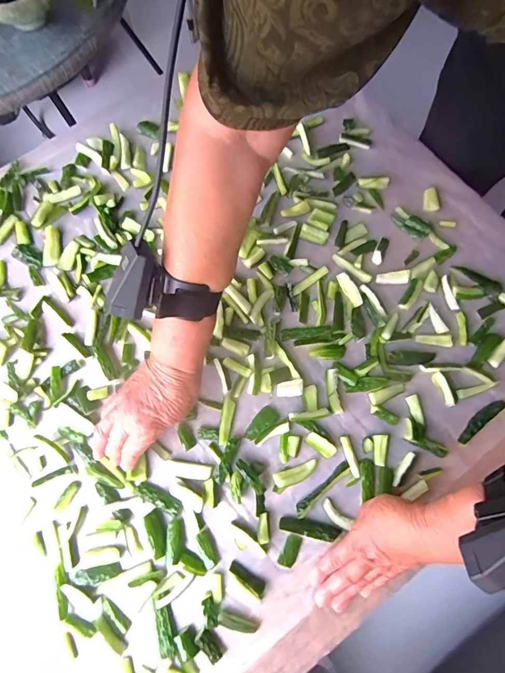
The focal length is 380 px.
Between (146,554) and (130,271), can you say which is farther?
(146,554)

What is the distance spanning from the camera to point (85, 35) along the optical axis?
21.77 inches

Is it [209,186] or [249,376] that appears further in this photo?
[249,376]

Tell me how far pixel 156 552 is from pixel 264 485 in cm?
13.7

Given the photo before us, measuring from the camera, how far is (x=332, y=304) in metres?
0.492

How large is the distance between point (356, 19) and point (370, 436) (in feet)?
1.275

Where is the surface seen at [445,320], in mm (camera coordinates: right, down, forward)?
(245, -20, 484)

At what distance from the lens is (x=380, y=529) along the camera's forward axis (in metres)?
0.361

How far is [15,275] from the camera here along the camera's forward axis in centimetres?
51.3

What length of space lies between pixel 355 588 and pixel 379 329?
0.952ft

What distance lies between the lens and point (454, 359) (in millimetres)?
471

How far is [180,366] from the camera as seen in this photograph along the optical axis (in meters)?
0.370

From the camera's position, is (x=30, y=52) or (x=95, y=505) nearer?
(x=95, y=505)

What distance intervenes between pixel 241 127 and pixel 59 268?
35.2cm

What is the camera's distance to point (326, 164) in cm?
53.9

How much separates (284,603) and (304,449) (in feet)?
0.532

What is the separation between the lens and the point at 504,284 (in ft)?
1.638

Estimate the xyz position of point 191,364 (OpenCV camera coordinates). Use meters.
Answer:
(-0.060, 0.027, 0.372)

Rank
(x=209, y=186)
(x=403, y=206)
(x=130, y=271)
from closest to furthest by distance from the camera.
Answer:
(x=209, y=186) < (x=130, y=271) < (x=403, y=206)

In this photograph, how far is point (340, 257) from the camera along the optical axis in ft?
1.654

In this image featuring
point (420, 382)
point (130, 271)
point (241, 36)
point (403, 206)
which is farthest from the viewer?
point (403, 206)

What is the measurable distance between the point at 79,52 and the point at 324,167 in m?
0.395

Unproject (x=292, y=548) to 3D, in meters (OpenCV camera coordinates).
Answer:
(0.045, 0.237, 0.424)
